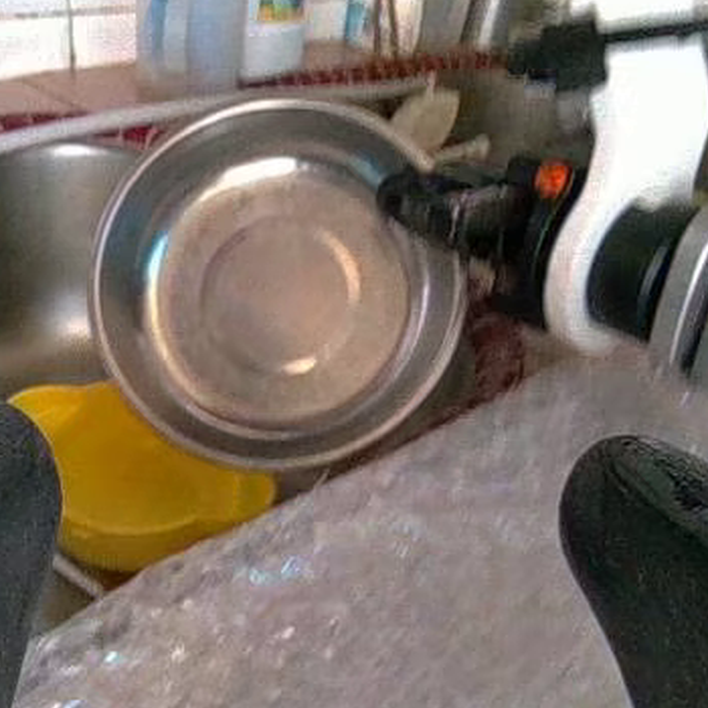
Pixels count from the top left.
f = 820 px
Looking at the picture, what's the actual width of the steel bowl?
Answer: Probably around 16.0 cm.
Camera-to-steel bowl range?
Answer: Approximately 37.5 cm.
